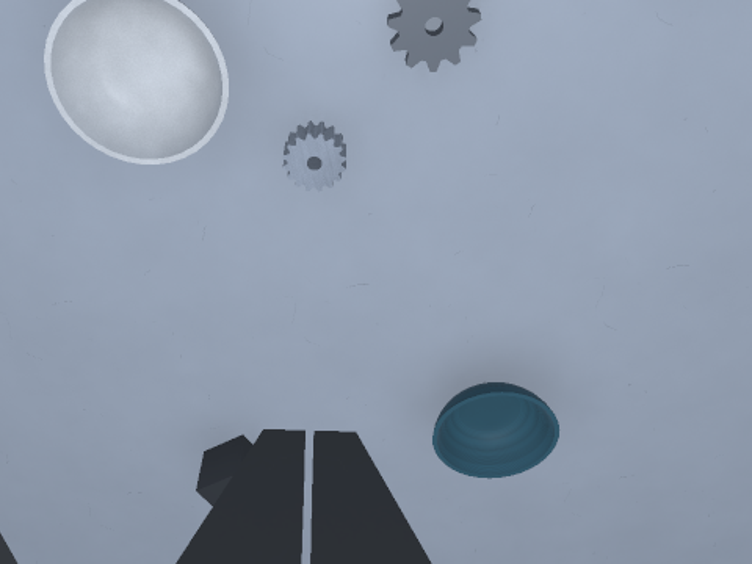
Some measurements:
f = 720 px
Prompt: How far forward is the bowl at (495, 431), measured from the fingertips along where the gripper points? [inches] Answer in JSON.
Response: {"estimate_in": 10.5}

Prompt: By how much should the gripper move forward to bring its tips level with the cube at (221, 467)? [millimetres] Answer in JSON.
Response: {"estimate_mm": 251}

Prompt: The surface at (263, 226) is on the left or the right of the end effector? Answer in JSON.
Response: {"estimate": "left"}

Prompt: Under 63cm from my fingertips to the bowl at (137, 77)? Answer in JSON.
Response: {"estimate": true}

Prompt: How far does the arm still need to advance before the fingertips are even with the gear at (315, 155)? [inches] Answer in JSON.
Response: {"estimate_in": 10.4}

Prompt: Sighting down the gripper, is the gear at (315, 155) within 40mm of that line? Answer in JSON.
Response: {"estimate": false}

